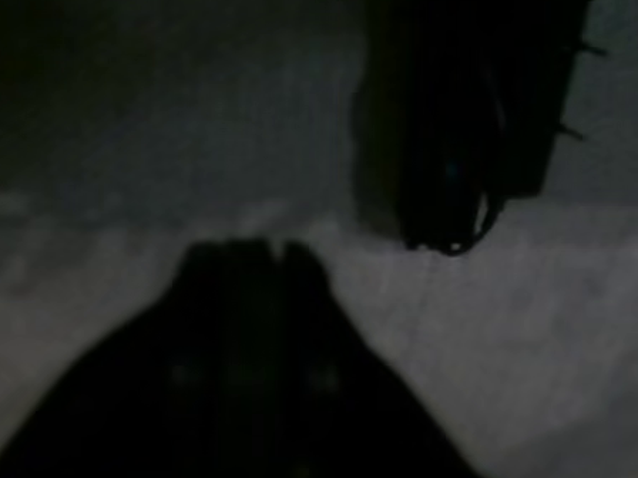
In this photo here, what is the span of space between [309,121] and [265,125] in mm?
39

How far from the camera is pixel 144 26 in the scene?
2.105 ft

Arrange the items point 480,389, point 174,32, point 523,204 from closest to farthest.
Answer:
1. point 174,32
2. point 523,204
3. point 480,389

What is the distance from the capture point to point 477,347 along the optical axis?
85.9cm

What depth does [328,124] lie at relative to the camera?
0.699m

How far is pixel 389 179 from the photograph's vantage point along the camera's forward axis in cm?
73.4

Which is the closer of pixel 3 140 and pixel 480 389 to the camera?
pixel 3 140

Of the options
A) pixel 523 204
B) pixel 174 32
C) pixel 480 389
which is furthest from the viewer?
pixel 480 389

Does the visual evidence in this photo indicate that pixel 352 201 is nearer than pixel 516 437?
Yes

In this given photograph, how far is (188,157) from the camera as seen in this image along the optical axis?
709 millimetres

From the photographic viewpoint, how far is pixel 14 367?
84.9 cm

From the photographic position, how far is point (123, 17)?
0.637 m

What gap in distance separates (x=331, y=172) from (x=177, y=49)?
175 millimetres

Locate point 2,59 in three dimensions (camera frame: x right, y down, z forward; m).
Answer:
(-0.267, -0.150, 0.646)

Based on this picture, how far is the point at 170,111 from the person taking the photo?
2.244ft

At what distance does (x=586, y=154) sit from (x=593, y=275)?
140mm

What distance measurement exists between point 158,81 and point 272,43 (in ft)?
0.333

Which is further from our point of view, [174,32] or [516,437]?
[516,437]

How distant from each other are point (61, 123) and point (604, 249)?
0.527 meters

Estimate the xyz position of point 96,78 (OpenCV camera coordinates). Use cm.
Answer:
(-19.1, -13.5, 66.1)

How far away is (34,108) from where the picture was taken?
67.2cm

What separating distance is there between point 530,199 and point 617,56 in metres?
0.142

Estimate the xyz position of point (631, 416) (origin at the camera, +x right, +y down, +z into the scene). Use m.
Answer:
(0.363, 0.210, 0.933)
